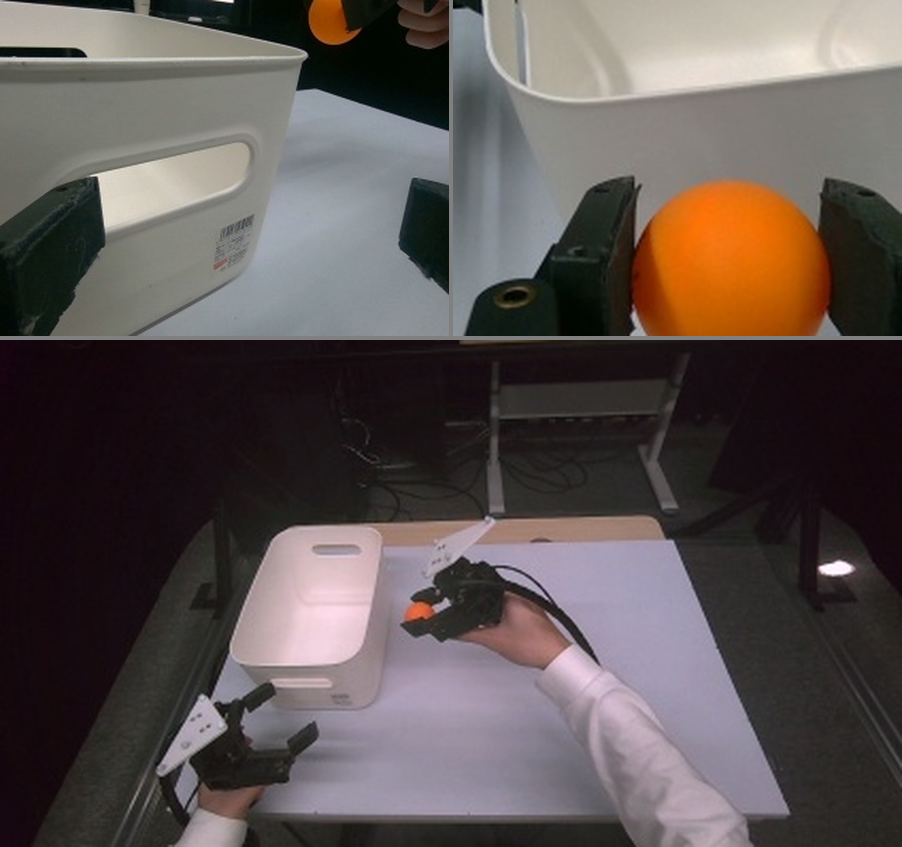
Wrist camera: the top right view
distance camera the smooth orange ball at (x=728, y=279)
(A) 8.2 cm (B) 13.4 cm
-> A
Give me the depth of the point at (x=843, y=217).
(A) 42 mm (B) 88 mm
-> B
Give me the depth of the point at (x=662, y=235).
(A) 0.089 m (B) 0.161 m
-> A
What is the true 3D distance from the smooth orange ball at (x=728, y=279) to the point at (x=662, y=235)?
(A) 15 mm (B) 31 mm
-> A
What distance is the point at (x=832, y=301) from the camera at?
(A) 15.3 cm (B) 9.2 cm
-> B
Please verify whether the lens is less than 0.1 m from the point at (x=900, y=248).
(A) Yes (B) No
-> A
